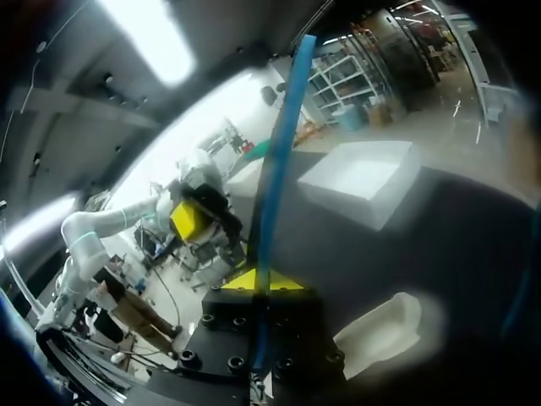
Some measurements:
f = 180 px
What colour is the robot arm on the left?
White
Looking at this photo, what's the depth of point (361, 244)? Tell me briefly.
0.39 m or so.
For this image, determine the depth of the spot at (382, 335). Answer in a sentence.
The camera is 0.16 m from the spot at (382, 335).
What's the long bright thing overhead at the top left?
A ceiling light
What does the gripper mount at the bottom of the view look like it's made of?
It looks like black metal or hard plastic, fastened with bolts.
